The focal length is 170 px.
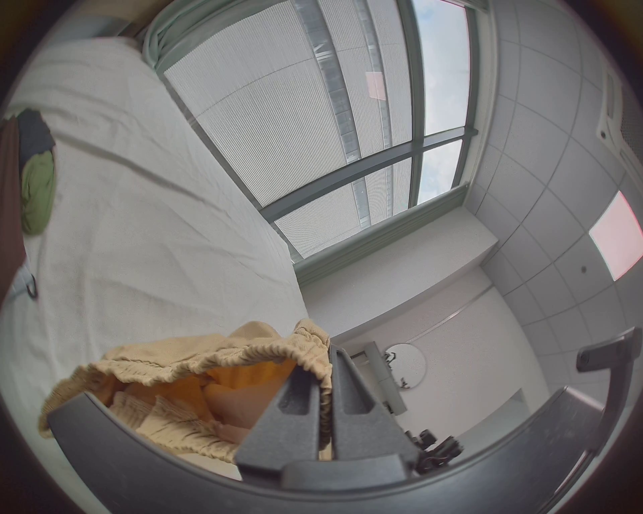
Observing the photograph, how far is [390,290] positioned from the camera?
1.97 meters

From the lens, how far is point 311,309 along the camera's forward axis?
2130mm

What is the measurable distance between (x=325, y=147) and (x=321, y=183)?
1.005 feet

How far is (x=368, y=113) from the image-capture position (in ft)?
3.55

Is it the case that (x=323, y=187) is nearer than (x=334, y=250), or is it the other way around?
(x=323, y=187)

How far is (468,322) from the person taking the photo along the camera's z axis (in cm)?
205.8

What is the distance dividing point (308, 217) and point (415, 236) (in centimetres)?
154.1

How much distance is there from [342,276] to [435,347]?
5.855 ft

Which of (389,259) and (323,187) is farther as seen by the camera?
(389,259)

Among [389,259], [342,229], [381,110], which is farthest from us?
[389,259]

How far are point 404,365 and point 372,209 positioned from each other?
2231 millimetres

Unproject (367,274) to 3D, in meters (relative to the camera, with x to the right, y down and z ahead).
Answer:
(0.592, 0.223, 2.144)

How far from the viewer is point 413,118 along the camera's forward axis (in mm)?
1178

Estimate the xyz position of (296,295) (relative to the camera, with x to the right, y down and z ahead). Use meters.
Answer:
(-0.175, 0.279, 1.235)

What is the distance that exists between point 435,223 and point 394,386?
227.4 cm

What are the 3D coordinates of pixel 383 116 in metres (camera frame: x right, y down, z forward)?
(0.523, -1.156, 1.132)

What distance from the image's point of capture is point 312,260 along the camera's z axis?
194.8cm

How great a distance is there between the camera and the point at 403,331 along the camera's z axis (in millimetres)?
2330

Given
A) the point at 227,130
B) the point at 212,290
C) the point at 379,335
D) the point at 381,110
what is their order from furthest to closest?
1. the point at 379,335
2. the point at 381,110
3. the point at 227,130
4. the point at 212,290

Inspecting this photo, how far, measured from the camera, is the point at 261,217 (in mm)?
1297

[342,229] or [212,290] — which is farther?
[342,229]

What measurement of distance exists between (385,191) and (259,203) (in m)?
1.27

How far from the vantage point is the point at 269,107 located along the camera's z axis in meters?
0.86
